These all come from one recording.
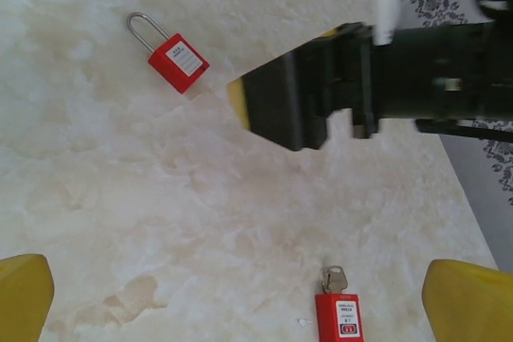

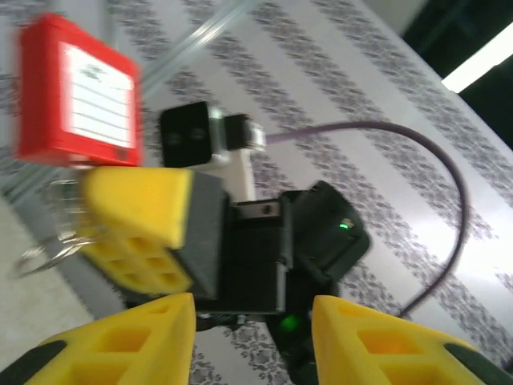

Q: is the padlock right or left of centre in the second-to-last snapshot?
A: left
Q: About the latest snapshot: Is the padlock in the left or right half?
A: left
